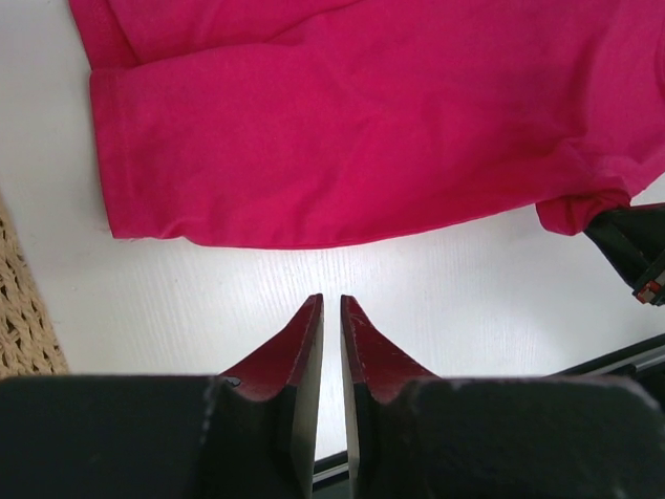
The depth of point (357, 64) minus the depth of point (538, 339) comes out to -172 millimetres.
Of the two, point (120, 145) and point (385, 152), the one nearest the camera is point (120, 145).
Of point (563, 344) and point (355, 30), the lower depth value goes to point (355, 30).
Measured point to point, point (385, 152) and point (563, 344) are 347 millimetres apart.
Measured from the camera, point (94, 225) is 292 millimetres away.
